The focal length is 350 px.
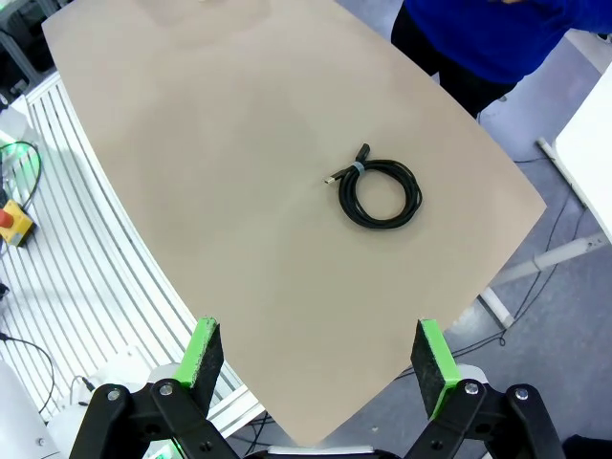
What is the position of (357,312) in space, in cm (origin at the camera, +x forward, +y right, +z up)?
(47.7, 7.3, -10.5)

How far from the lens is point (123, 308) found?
598 millimetres

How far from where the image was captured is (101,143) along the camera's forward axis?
528mm

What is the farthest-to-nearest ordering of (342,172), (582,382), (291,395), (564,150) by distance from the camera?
(582,382) > (564,150) > (342,172) > (291,395)

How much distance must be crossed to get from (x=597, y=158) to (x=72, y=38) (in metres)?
1.322

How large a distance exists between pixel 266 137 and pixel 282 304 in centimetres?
26.7

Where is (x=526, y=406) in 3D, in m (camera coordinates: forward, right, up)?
(0.076, 0.063, -0.048)

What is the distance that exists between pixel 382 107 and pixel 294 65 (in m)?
0.184

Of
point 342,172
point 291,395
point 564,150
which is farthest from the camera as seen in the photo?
point 564,150

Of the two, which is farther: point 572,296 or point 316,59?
point 572,296

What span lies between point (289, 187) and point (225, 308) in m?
0.202

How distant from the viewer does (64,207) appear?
0.644 m

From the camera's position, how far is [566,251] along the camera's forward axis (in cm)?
83.7

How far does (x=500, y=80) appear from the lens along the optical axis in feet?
2.211

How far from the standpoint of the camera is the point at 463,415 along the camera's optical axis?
0.077 metres

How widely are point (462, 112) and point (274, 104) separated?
1.165 feet

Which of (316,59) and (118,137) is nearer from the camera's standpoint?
(118,137)

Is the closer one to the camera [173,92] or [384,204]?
[384,204]

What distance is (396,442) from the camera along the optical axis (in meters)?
1.264

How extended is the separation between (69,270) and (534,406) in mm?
775

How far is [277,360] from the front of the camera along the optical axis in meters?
0.452

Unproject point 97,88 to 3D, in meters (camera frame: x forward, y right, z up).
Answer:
(0.562, -0.420, 0.302)

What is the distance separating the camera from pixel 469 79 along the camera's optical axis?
741 mm
